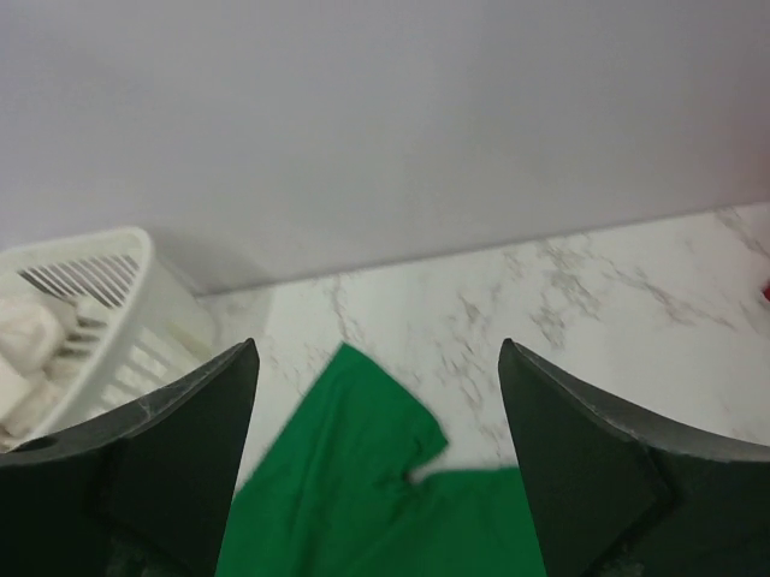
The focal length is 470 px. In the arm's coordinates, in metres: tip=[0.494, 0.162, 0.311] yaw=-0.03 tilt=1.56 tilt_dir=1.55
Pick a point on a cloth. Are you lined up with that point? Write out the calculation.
Cloth: pixel (330, 507)
Spot straight below the gripper: (519, 540)
Gap right in the image ~ -0.163 m
Gap up in the image ~ 0.040 m
Image right, in the arm's axes = (cos(yaw), sin(yaw)) = (cos(-0.03), sin(-0.03)) = (1.000, -0.030)
Image up, in the arm's axes = (-sin(yaw), cos(yaw)) = (0.030, 1.000)
Move = gap right * image right + gap up * image up = -0.163 * (1.000, -0.030) + 0.040 * (0.030, 1.000) = (-0.162, 0.045) m
Target = tip + move = (0.494, 0.162) + (-0.162, 0.045) = (0.332, 0.207) m
Distance to move = sqrt((-0.162)**2 + 0.045**2) = 0.168 m
Lined up (within 0.02 m)? 0.168 >= 0.02, so no
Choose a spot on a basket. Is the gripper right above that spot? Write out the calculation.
Basket: pixel (157, 335)
Spot straight below the gripper: (519, 540)
Gap right in the image ~ -0.335 m
Gap up in the image ~ 0.208 m
Image right, in the arm's axes = (cos(yaw), sin(yaw)) = (cos(-0.03), sin(-0.03)) = (1.000, -0.030)
Image up, in the arm's axes = (-sin(yaw), cos(yaw)) = (0.030, 1.000)
Move = gap right * image right + gap up * image up = -0.335 * (1.000, -0.030) + 0.208 * (0.030, 1.000) = (-0.329, 0.218) m
Target = tip + move = (0.494, 0.162) + (-0.329, 0.218) = (0.165, 0.380) m
Distance to move = sqrt((-0.329)**2 + 0.218**2) = 0.395 m
Lined up (within 0.02 m)? 0.395 >= 0.02, so no
